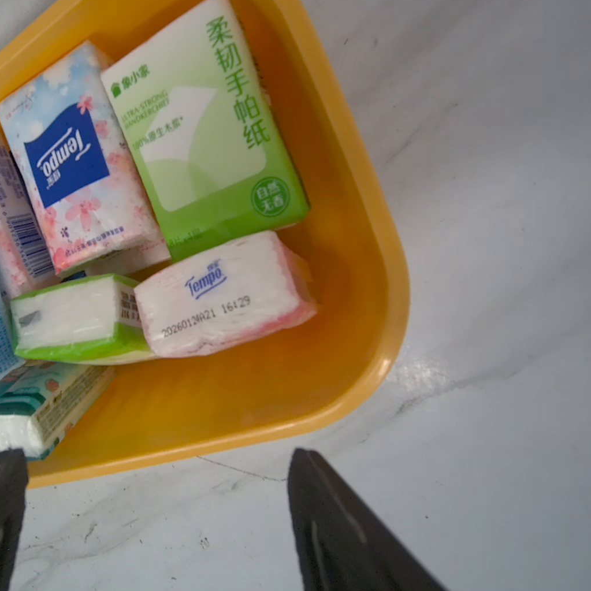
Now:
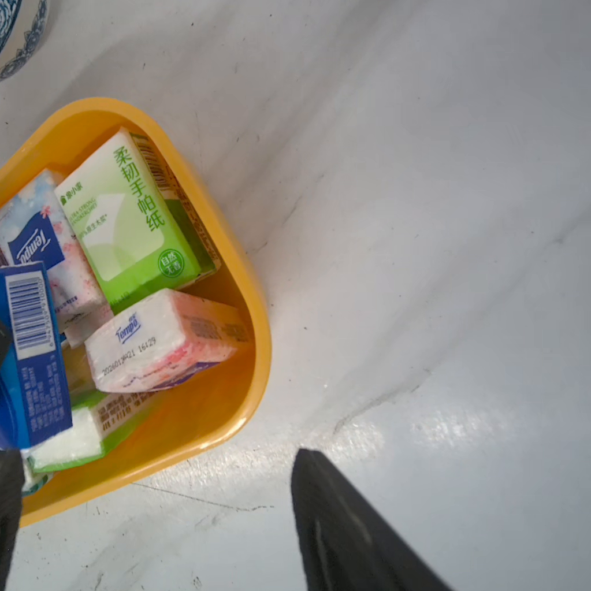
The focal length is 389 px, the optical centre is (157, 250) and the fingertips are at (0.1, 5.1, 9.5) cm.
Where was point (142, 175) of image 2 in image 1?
[245, 64]
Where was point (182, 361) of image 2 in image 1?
[274, 329]
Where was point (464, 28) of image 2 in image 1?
out of view
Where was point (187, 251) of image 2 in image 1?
[294, 181]
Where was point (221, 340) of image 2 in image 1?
[310, 303]
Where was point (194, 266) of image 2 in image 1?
[302, 203]
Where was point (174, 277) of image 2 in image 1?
[271, 216]
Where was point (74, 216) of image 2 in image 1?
[131, 115]
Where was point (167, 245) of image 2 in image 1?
[269, 171]
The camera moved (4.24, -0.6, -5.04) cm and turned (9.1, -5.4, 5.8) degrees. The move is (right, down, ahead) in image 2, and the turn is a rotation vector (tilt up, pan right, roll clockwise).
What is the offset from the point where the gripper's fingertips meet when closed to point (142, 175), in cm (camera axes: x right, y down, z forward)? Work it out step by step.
In image 1: (245, 64)
Lens distortion: small
With the camera's turn undone = (245, 64) rotated by (-9.1, 5.4, -5.8) degrees = (262, 123)
Parallax in x = 262 - 142 = 120 px
Pixels from centre = 262 - 157 = 105 px
Depth = (focal length * move right - pixels from centre * move ahead) / parallax = (389 * 4.24 - 105 * (-5.04)) / 120 = (1649.36 - (-529.2)) / 120 = 2178.56 / 120 = 18.2 cm
Right of the camera ~ -0.7 cm
Down from the camera ~ -3.3 cm
From the fingertips = (right, down, depth) - fingertips = (-0.7, -3.3, 18.2) - (0.1, 5.1, 9.5) = (-0.8, -8.4, 8.7) cm
Between the fingers? no
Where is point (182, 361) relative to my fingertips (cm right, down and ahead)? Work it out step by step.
In image 1: (274, 329)
Lens distortion: small
With the camera's turn undone = (274, 329) rotated by (-9.1, 5.4, -5.8) degrees = (333, 385)
Parallax in x = 333 - 182 = 151 px
Pixels from centre = 333 - 157 = 176 px
Depth = (focal length * move right - pixels from centre * move ahead) / parallax = (389 * 4.24 - 176 * (-5.04)) / 151 = (1649.36 - (-887.04)) / 151 = 2536.4 / 151 = 16.8 cm
Right of the camera ~ 1.1 cm
Down from the camera ~ 4.5 cm
From the fingertips = (right, down, depth) - fingertips = (1.1, 4.5, 16.8) - (0.1, 5.1, 9.5) = (1.0, -0.6, 7.3) cm
Between the fingers? no
